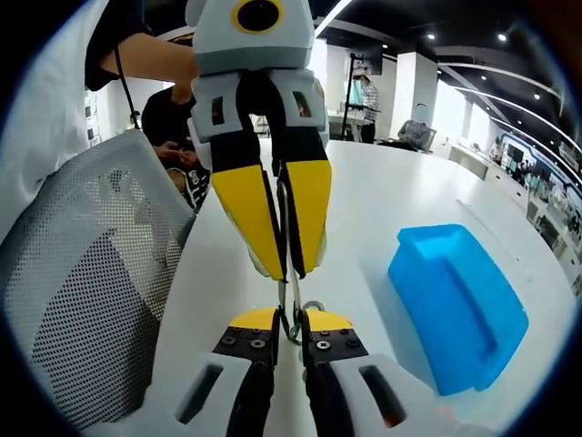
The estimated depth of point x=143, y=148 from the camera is 179 mm.
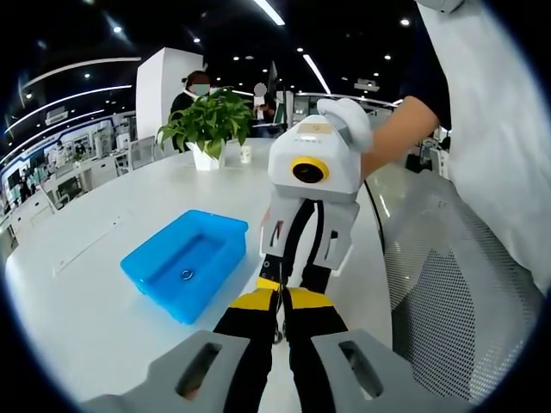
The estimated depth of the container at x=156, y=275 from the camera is 213 mm.
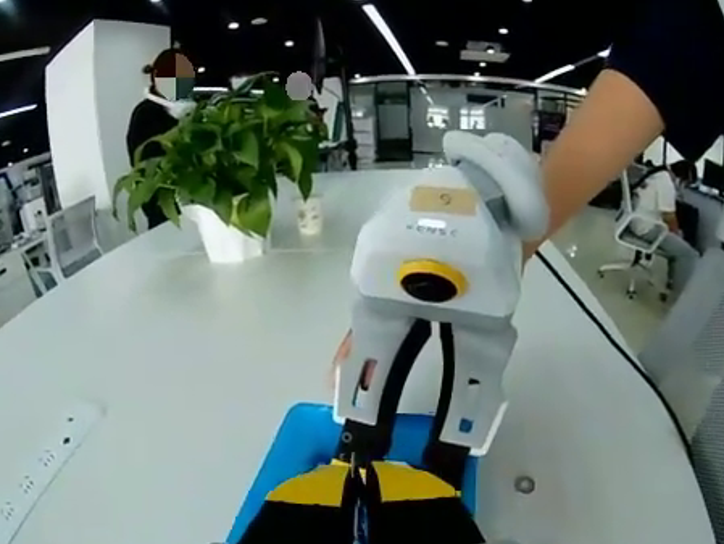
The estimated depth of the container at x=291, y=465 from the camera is 189 mm.
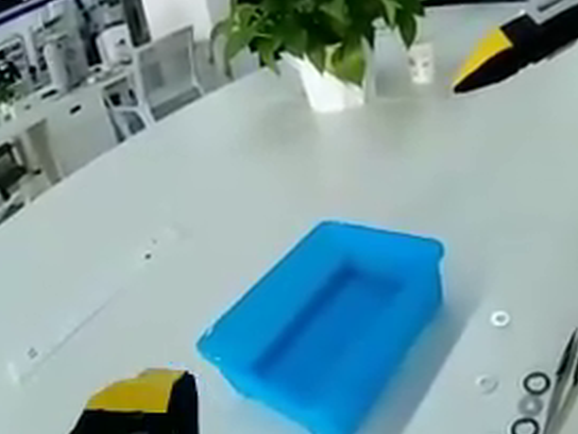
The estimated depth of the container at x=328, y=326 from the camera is 360 mm.
